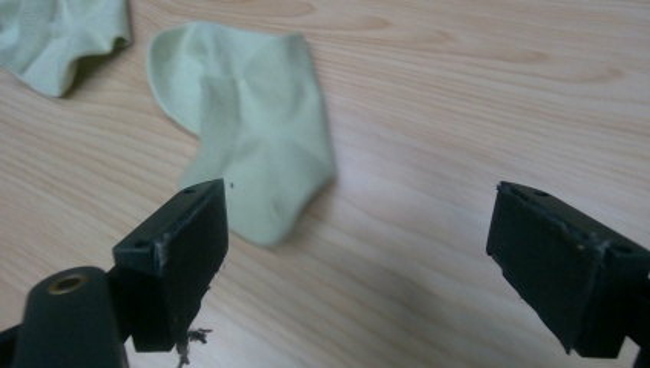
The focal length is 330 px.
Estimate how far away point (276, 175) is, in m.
0.165
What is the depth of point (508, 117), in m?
0.160
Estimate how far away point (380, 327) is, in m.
0.131
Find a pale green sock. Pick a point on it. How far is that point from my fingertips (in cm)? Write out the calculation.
Where the fingertips would meet: at (350, 209), depth ≈ 11.2 cm
Pale green sock: at (233, 82), depth ≈ 19.4 cm
Forward = object depth − fingertip depth = 19.4 − 11.2 = 8.2 cm
Right of the fingertips ≈ -6.2 cm
Down from the fingertips ≈ -6.8 cm
Distance = √(forward² + right² + down²) = √(8.2² + (-6.2)² + (-6.8)²) = 12.3 cm
